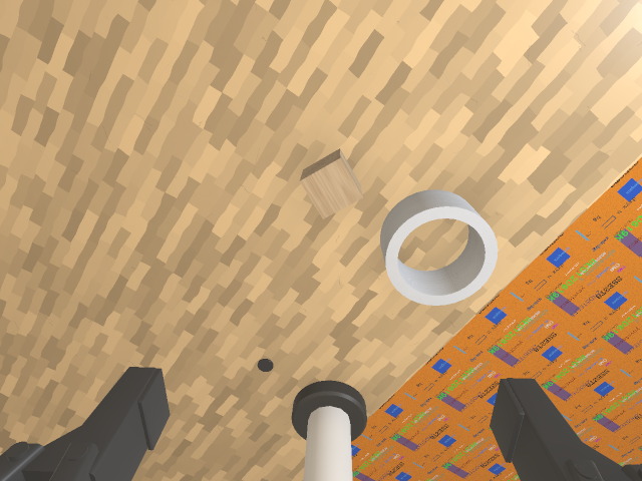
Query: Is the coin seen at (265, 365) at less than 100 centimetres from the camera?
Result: Yep.
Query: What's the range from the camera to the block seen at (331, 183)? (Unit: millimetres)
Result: The block seen at (331, 183) sits about 341 millimetres away.
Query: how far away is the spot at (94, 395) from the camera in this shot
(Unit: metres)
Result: I'd say 0.501 metres.
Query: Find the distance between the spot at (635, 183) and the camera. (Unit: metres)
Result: It's 1.018 metres away.
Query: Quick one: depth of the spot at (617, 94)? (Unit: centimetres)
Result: Close to 34.2 centimetres.
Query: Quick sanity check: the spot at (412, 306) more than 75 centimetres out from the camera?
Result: Nope.
